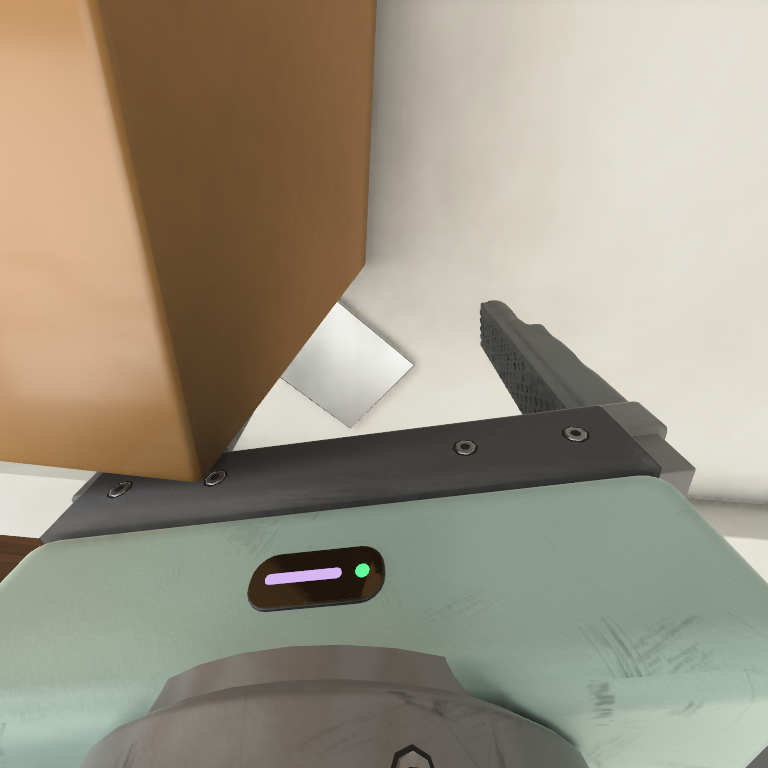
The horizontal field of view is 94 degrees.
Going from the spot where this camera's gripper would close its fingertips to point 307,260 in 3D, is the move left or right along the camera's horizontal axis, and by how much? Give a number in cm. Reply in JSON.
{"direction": "left", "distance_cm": 2.1}

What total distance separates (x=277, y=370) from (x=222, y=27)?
7.3cm

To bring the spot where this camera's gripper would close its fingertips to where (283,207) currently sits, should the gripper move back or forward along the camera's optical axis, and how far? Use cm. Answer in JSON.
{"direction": "back", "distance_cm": 8.6}

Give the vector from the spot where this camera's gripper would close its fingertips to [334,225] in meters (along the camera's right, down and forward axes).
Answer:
(-0.017, -0.051, -0.020)

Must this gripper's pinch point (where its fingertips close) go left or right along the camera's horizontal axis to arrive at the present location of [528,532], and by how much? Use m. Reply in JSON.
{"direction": "right", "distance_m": 0.027}

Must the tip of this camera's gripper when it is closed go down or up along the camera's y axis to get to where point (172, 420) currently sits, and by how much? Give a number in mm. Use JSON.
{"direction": "down", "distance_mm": 28}

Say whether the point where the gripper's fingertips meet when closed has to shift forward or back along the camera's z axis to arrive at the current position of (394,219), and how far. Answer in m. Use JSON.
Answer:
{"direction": "forward", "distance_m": 0.097}

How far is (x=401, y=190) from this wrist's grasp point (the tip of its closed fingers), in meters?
0.154

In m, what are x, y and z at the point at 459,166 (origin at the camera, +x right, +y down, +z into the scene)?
(0.055, -0.160, 0.262)

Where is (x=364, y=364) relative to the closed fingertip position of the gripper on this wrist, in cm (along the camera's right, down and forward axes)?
(-1.2, 0.4, 15.1)

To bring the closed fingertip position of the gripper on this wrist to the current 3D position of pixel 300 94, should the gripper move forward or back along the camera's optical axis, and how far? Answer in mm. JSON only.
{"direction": "back", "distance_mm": 81}

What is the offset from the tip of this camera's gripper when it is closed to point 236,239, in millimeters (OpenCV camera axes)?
(-24, -8, -111)

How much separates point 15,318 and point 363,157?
227 millimetres

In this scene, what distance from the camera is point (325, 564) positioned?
0.050 metres

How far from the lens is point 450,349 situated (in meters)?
0.328

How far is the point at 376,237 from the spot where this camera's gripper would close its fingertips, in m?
0.142

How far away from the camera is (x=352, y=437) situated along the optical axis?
0.077m

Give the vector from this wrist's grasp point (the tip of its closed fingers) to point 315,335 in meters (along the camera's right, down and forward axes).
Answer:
(-0.056, -0.022, 0.142)

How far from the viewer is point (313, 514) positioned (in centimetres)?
6.0
